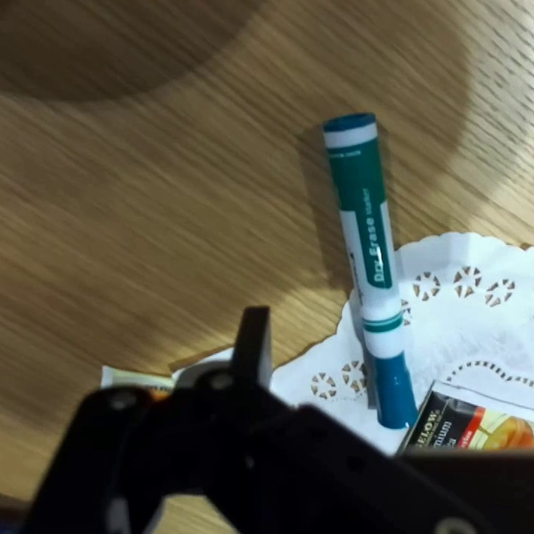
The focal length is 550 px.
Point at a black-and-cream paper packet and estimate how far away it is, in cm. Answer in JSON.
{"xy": [484, 420], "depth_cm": 25.8}
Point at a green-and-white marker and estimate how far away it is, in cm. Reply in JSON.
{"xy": [374, 270], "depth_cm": 21.2}
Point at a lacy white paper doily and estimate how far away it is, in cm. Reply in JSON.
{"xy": [482, 320], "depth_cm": 23.9}
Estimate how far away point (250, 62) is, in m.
0.198
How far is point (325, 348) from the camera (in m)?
0.240
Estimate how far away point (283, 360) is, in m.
0.241
